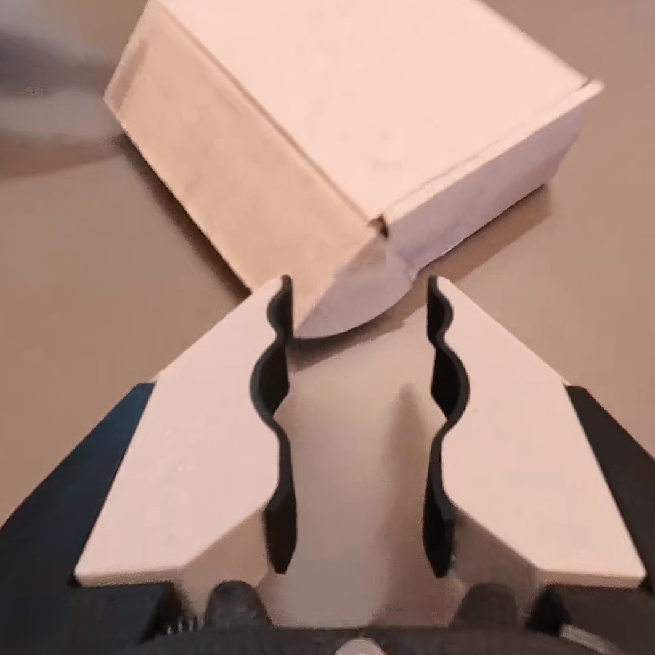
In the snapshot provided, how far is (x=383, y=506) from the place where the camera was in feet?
0.570

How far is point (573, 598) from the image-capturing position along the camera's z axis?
0.190 ft

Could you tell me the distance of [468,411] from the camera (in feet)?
0.277

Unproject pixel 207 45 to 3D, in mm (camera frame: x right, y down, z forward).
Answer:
(-46, -110, 198)

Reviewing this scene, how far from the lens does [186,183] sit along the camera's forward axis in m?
0.208

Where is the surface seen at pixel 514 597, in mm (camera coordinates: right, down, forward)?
(22, 32, 58)

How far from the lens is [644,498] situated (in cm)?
6.9

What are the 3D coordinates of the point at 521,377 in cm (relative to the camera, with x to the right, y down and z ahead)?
(3.7, 1.0, 9.2)

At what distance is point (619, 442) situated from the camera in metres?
0.078

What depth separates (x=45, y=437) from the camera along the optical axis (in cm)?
19.0

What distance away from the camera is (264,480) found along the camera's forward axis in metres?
0.075

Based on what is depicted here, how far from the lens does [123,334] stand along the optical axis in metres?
0.206
